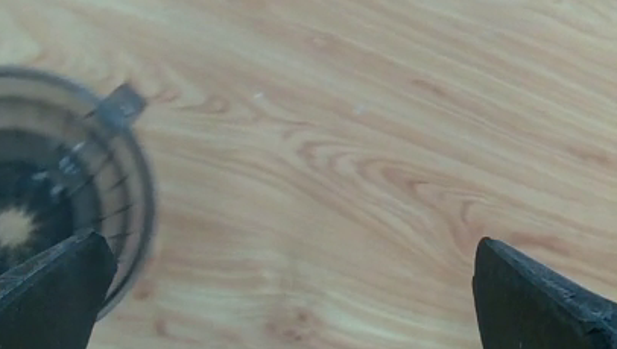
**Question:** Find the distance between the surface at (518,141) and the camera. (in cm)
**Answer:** around 45.3 cm

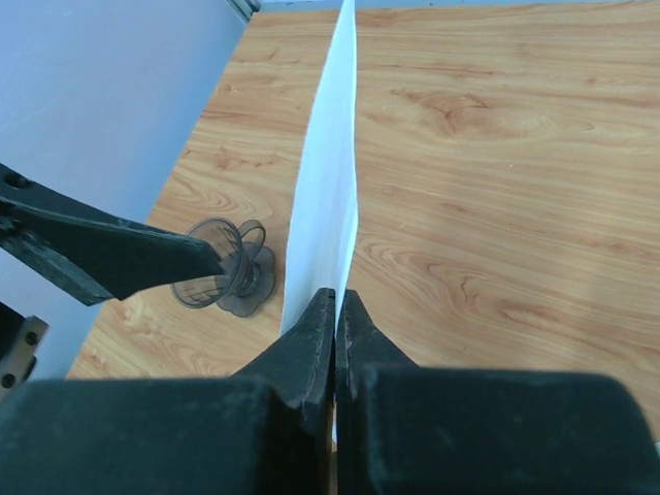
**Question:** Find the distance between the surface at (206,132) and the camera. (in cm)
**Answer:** around 70.9 cm

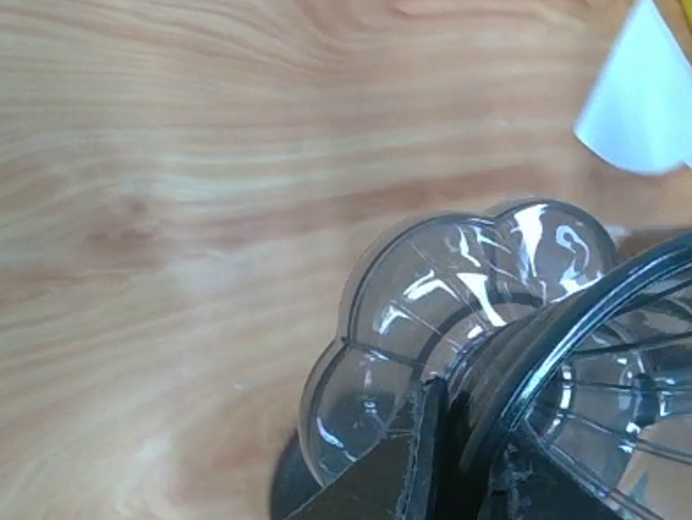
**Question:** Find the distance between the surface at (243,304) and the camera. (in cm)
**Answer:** around 33.6 cm

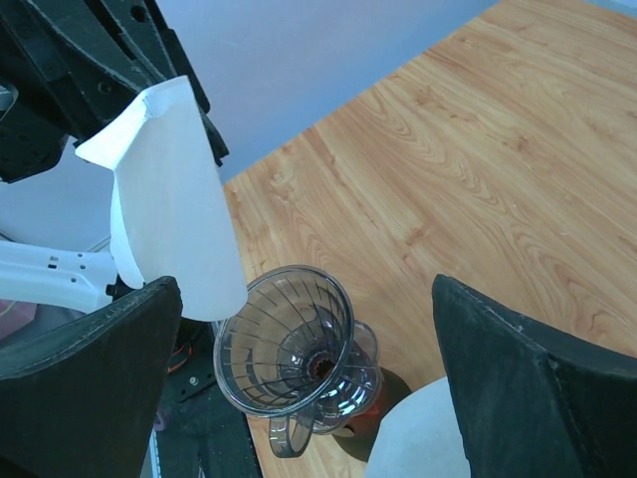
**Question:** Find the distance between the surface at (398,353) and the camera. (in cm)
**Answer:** around 46.4 cm

